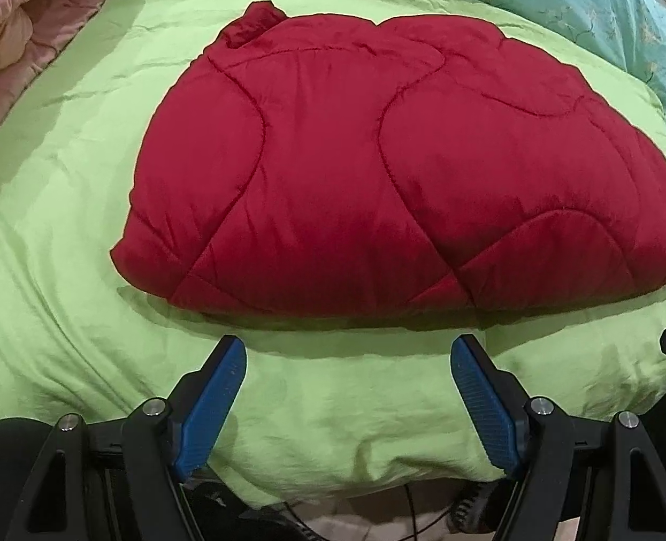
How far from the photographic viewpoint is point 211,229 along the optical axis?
0.488ft

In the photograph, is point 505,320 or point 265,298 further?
point 505,320

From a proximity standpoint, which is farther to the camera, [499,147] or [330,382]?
[330,382]

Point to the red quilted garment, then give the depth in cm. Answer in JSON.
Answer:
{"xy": [397, 168], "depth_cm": 15.3}

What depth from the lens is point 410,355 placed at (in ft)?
0.673

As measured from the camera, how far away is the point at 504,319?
22.0 centimetres

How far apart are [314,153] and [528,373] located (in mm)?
204

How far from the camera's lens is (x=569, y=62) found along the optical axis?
0.444m

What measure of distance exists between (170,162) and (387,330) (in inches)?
6.43

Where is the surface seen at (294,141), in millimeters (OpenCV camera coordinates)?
(-20, -64, 155)

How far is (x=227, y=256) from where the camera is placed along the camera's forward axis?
0.151 m

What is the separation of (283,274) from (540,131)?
0.176 m

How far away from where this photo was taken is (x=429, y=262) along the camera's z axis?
6.25 inches

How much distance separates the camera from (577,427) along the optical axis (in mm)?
63

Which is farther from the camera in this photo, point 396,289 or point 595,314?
point 595,314

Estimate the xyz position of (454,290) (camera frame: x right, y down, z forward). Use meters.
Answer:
(0.064, 0.011, 0.167)

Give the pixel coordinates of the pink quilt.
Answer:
(5, 61)

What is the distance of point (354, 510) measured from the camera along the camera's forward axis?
444 millimetres

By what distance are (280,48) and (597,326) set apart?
0.326 m
